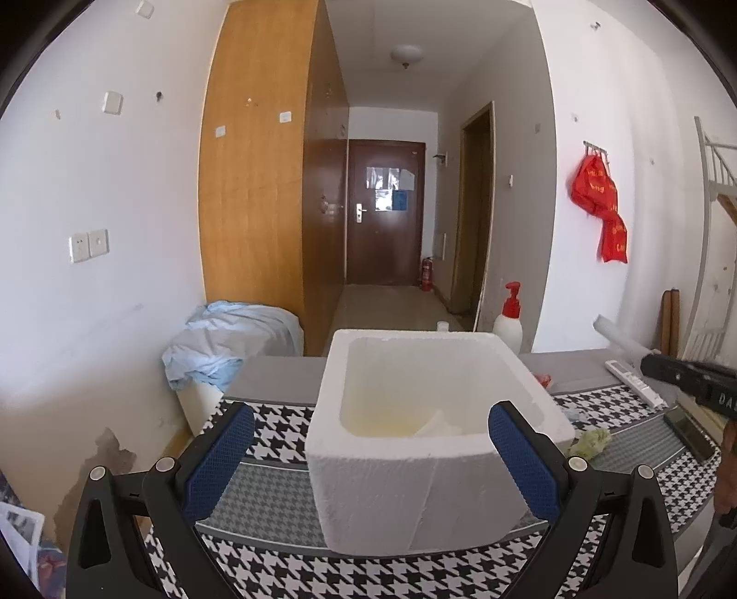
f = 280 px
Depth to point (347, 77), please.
It's roughly 84.3 in from the lens.
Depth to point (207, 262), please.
It's roughly 52.6 in from the lens.
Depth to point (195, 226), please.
It's roughly 48.2 in from the lens.
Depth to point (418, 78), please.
It's roughly 83.1 in from the lens.
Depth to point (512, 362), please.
It's roughly 9.4 in from the lens.
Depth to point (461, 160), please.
It's roughly 92.9 in from the lens.
